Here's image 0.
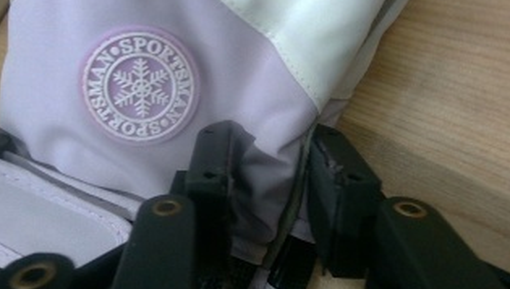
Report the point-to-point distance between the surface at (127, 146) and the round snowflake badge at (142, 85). Somewhere around 1.8 centimeters.
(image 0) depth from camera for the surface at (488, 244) Approximately 10.0 centimeters.
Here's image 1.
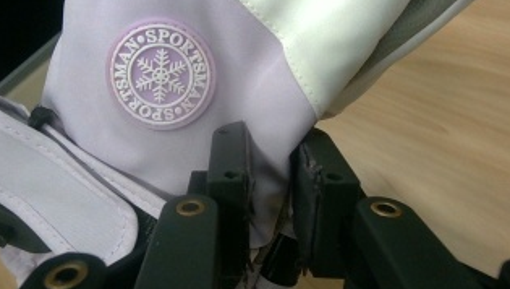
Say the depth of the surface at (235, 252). It's roughly 7.9 centimeters from the lens.
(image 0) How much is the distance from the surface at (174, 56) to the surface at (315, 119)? Around 4.1 centimeters.
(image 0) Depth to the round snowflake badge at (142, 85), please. 9.3 centimeters or so.
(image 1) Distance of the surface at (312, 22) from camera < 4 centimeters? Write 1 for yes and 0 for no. 0
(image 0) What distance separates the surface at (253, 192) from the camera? Roughly 9.3 centimeters.
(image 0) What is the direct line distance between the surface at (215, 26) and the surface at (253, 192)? It's about 4.5 centimeters.
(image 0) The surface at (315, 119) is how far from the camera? Roughly 9.4 centimeters.
